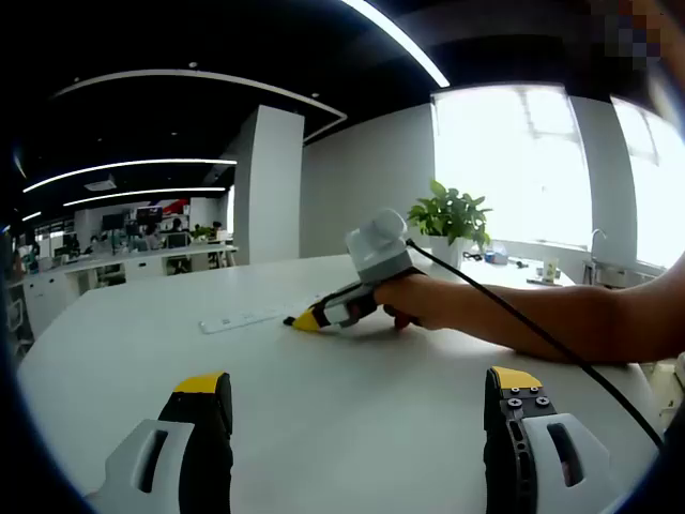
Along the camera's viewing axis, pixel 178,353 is 21 cm out.
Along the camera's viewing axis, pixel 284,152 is 244 cm out.
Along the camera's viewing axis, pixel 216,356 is 22 cm out.
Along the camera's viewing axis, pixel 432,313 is 24 cm out.
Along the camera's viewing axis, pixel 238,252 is 264 cm out.
